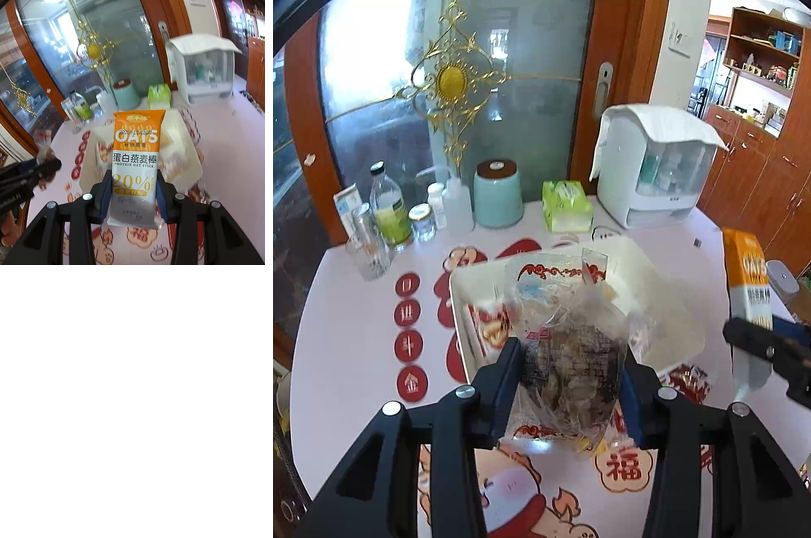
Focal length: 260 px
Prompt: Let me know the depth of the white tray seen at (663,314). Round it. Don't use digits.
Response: thirty-seven centimetres

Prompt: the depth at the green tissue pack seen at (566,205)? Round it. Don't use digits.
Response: fifty-three centimetres

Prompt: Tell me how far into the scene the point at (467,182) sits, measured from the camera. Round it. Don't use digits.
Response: fifty-eight centimetres

